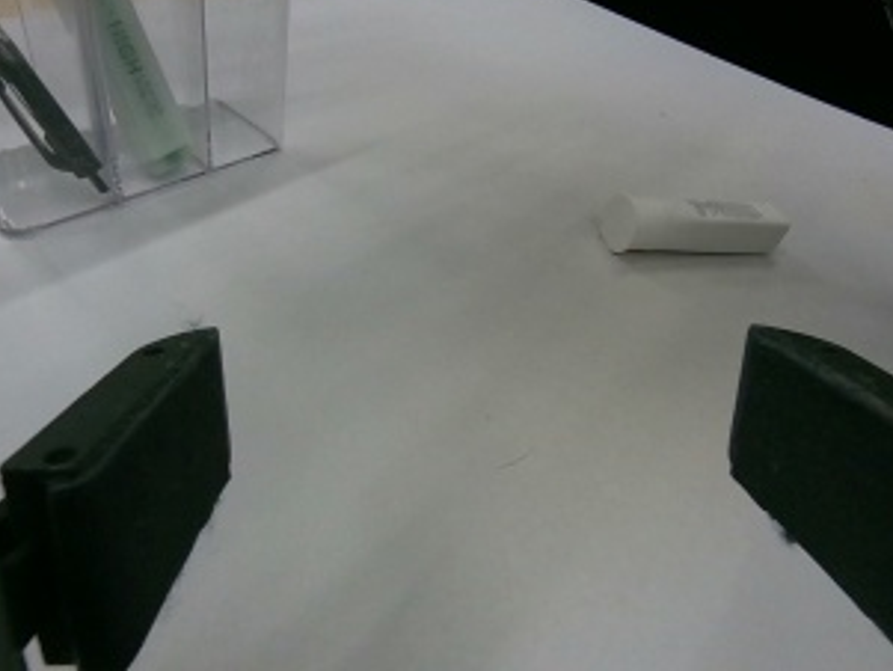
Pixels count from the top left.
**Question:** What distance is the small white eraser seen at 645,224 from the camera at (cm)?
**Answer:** 28.3 cm

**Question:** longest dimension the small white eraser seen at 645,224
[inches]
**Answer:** 3.6 in

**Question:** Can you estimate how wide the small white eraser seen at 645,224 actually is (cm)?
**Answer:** 2.3 cm

